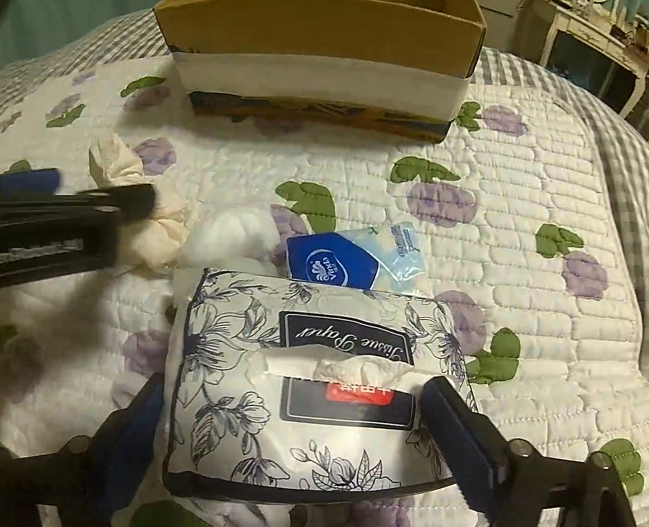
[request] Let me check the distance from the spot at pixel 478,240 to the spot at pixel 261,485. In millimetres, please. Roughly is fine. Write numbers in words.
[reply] One hundred eighty-two millimetres.
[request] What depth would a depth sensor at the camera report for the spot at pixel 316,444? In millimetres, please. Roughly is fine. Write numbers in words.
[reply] Eighty-six millimetres.
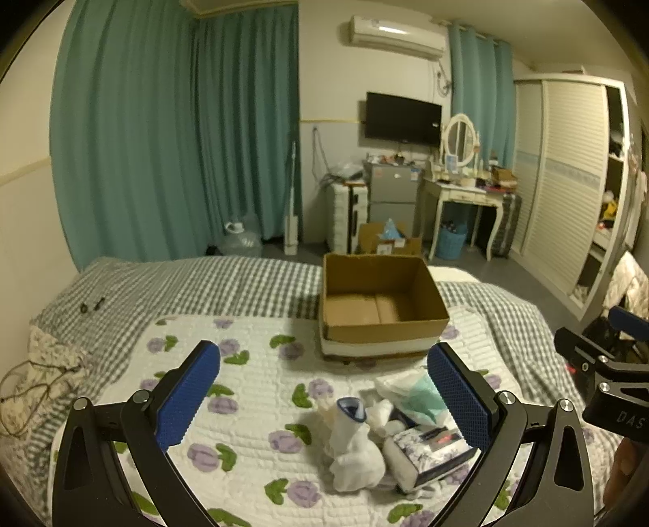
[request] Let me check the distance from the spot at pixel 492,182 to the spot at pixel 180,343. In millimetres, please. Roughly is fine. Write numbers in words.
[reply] Two thousand five hundred fifty-four millimetres.
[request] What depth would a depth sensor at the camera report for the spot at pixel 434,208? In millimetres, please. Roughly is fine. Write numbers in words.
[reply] Two thousand five millimetres.
